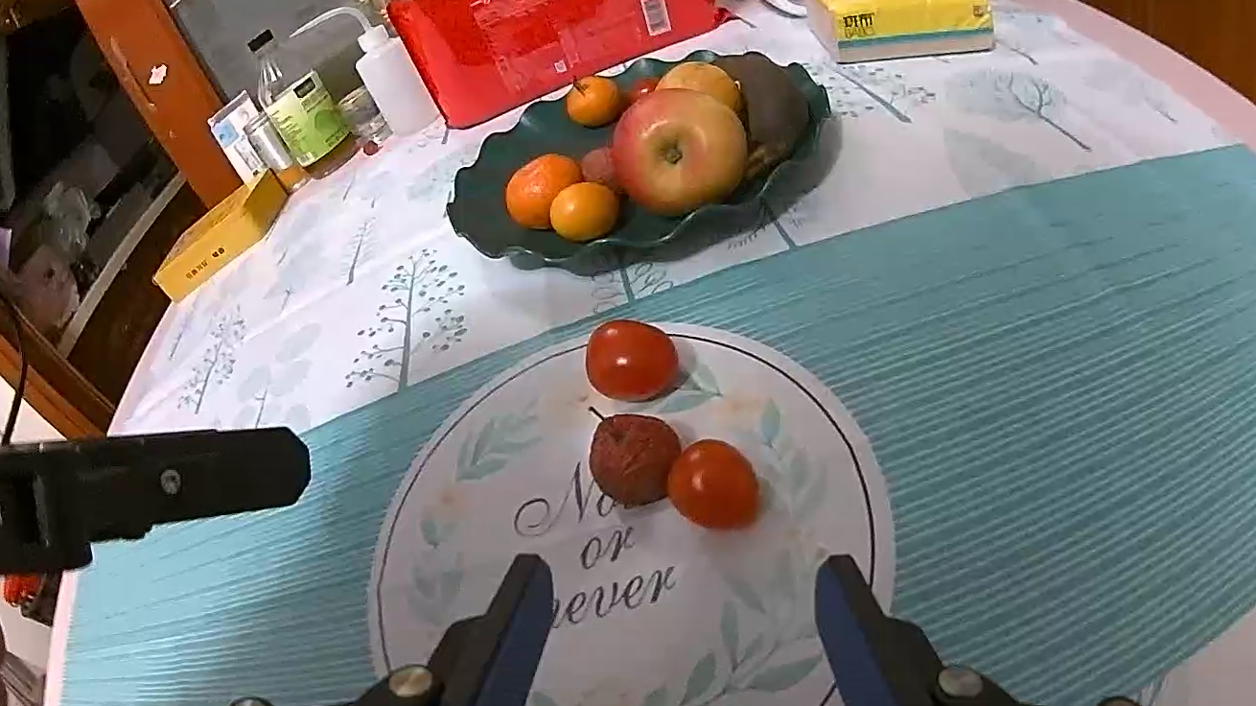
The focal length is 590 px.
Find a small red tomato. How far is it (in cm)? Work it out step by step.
Position in the image: (712, 483)
Edges: (666, 485), (760, 485)
Span in the image = 760 − 666 = 94 px
Physical span ≈ 3.0 cm
Depth = focal length × physical span ÷ span in the image = 590 × 3.0 ÷ 94 = 18.8 cm
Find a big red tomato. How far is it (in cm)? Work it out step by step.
Position in the image: (631, 359)
Edges: (584, 361), (680, 361)
Span in the image = 680 − 584 = 96 px
Physical span ≈ 3.7 cm
Depth = focal length × physical span ÷ span in the image = 590 × 3.7 ÷ 96 = 22.7 cm
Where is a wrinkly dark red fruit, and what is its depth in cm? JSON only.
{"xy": [634, 459], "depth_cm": 19.3}
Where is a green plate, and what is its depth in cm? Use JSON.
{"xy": [490, 224], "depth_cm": 31.7}
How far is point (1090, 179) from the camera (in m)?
0.253
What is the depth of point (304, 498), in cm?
25.6
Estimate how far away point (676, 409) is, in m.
0.231
